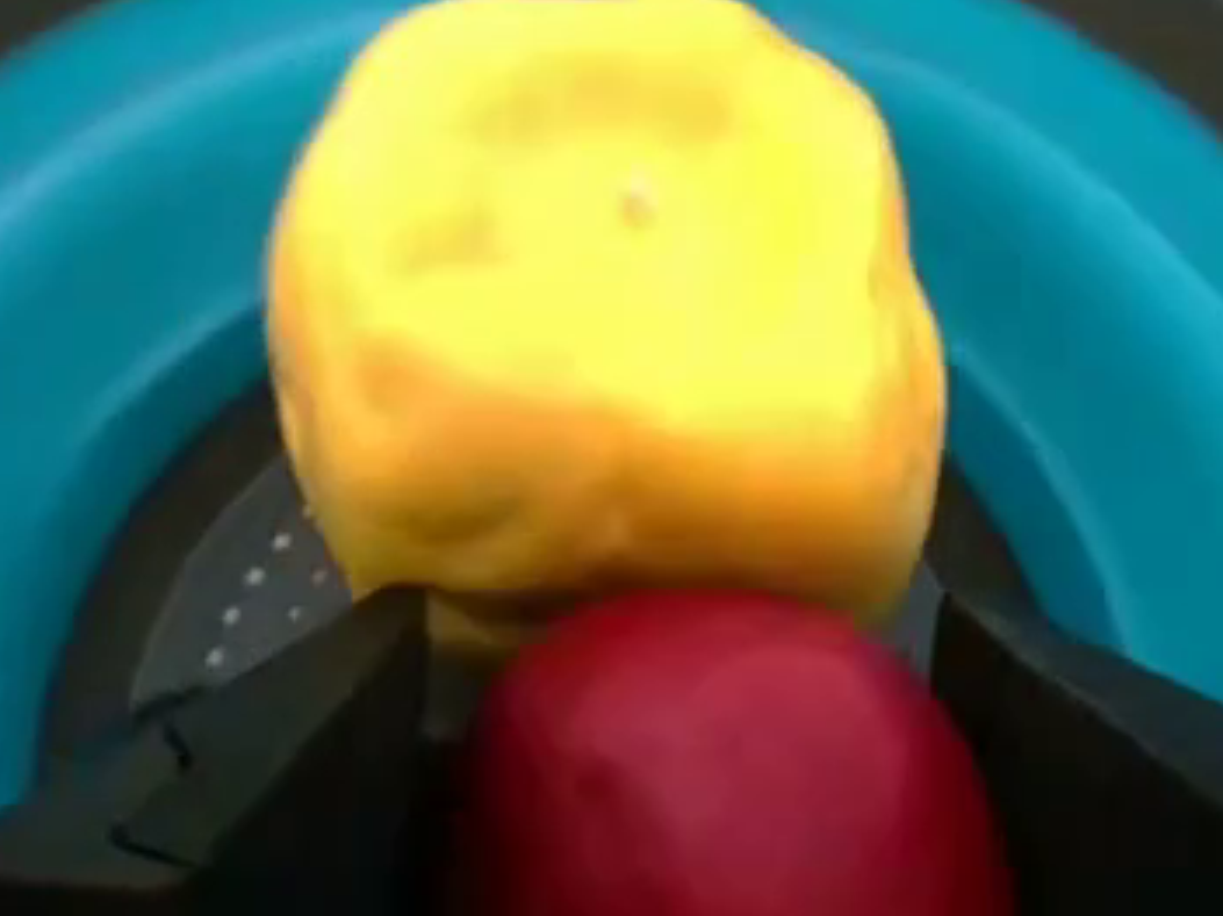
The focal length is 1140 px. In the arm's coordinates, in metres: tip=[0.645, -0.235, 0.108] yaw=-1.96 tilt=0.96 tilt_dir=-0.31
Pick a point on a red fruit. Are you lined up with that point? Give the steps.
Red fruit: pixel (733, 827)
Spot straight below the gripper: (685, 631)
Gap right in the picture ≈ 0.003 m
Gap up in the picture ≈ -0.024 m
Picture right, in the arm's axes = (cos(yaw), sin(yaw)) = (cos(-1.96), sin(-1.96)) = (-0.379, -0.925)
Picture up, in the arm's axes = (-sin(yaw), cos(yaw)) = (0.925, -0.379)
Move = gap right × picture right + gap up × picture up = 0.003 × (-0.379, -0.925) + (-0.024) × (0.925, -0.379) = (-0.023, 0.006) m
New position = tip + move = (0.645, -0.235) + (-0.023, 0.006) = (0.622, -0.229) m
Length of the move = √((-0.023)² + 0.006²) = 0.024 m
Lined up (within 0.02 m)? 0.024 ≥ 0.02, so no
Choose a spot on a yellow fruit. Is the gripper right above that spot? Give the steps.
Yellow fruit: pixel (611, 294)
Spot straight below the gripper: (685, 631)
Gap right in the picture ≈ -0.004 m
Gap up in the picture ≈ 0.019 m
Picture right, in the arm's axes = (cos(yaw), sin(yaw)) = (cos(-1.96), sin(-1.96)) = (-0.379, -0.925)
Picture up, in the arm's axes = (-sin(yaw), cos(yaw)) = (0.925, -0.379)
Move = gap right × picture right + gap up × picture up = -0.004 × (-0.379, -0.925) + 0.019 × (0.925, -0.379) = (0.019, -0.004) m
New position = tip + move = (0.645, -0.235) + (0.019, -0.004) = (0.664, -0.239) m
Length of the move = √(0.019² + (-0.004)²) = 0.019 m
Lined up (within 0.02 m)? 0.019 < 0.02, so yes
